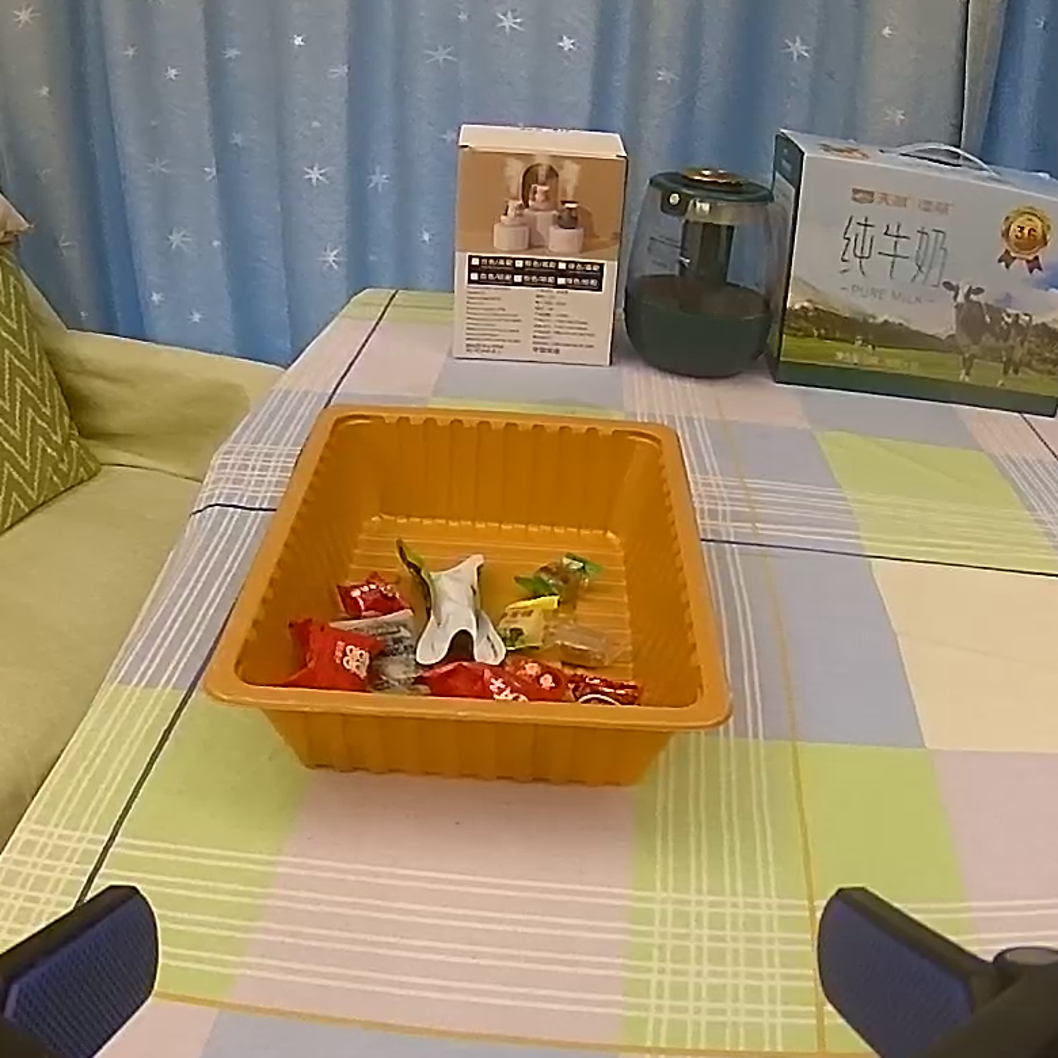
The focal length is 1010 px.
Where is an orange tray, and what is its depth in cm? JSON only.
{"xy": [512, 491], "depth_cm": 60.5}
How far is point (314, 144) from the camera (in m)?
1.13
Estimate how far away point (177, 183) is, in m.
1.26
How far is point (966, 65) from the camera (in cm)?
76.2
